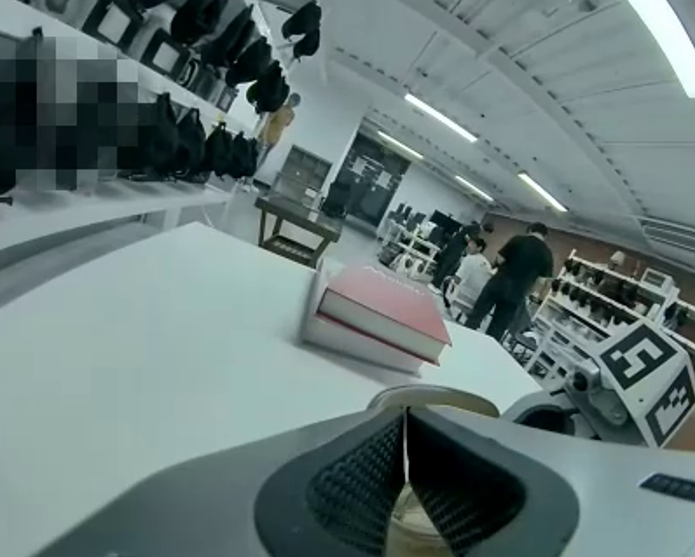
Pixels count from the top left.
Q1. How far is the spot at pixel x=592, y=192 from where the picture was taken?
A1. Somewhere near 116.9 in.

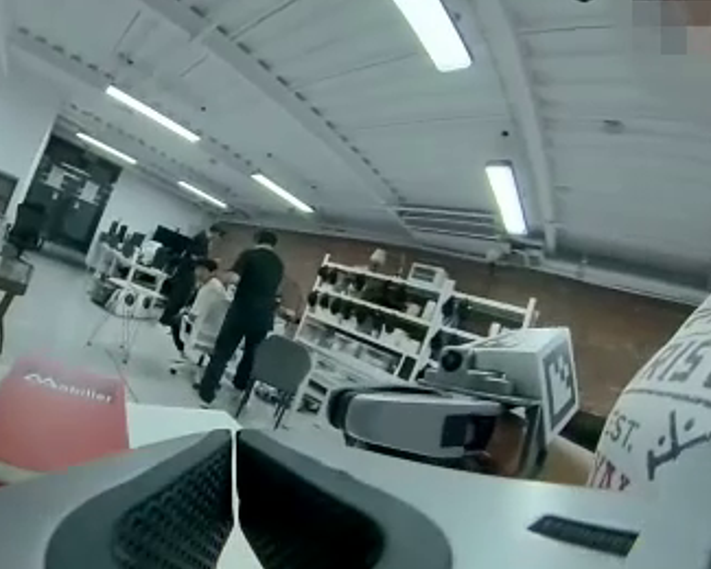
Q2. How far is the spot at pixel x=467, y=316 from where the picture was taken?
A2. Somewhere near 159.7 in.

